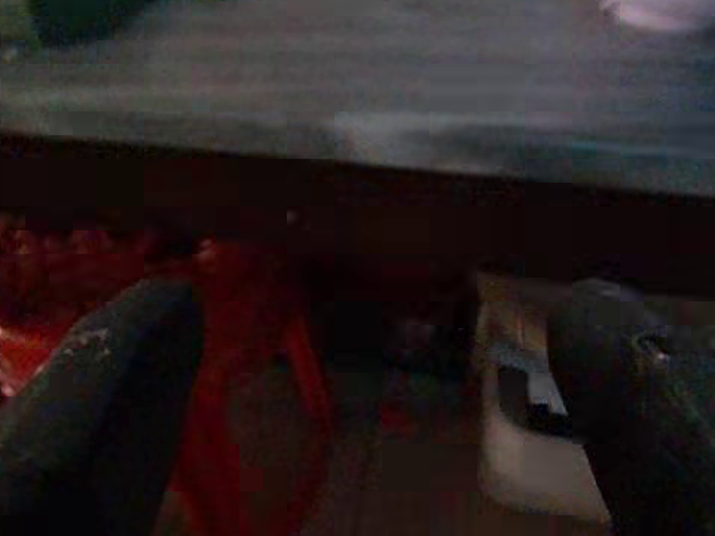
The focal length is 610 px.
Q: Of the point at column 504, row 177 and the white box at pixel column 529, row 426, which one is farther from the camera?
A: white box at pixel column 529, row 426
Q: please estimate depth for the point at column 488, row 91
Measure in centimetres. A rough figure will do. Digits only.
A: 22
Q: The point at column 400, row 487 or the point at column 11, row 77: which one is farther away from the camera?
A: point at column 400, row 487
